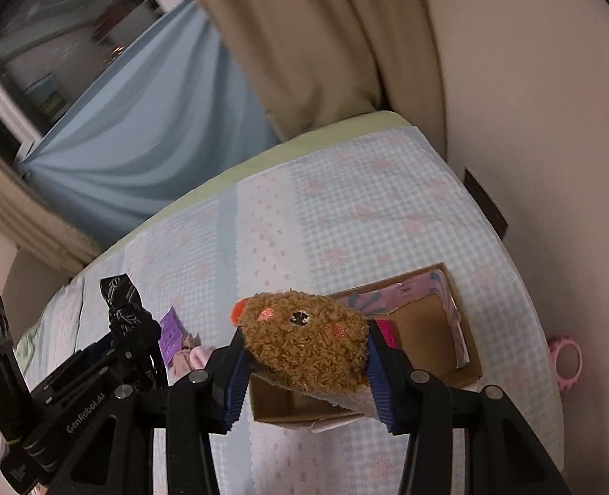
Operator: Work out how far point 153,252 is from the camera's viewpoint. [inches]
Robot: 31.7 inches.
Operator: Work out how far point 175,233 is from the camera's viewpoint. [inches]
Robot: 31.6 inches.
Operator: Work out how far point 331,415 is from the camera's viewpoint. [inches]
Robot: 11.7 inches.
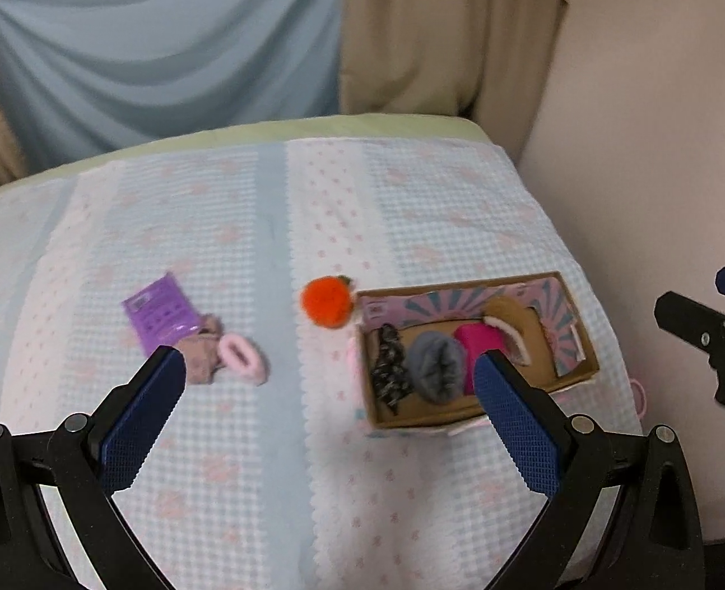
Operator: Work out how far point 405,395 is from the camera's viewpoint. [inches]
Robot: 17.0 inches.
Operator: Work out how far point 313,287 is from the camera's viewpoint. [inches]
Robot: 19.6 inches.
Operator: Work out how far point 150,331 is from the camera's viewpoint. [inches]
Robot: 19.5 inches.
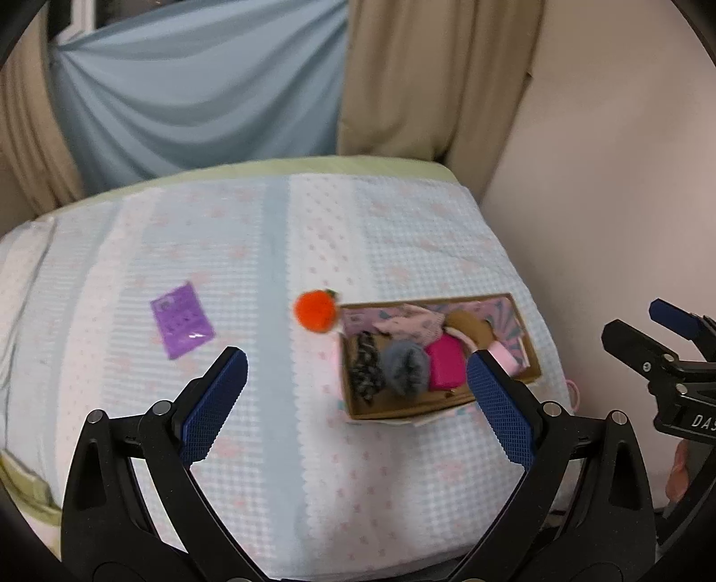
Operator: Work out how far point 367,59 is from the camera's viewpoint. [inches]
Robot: 22.9 inches.
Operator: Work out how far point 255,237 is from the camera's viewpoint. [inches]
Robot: 23.9 inches.
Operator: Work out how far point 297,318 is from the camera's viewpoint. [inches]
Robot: 18.3 inches.
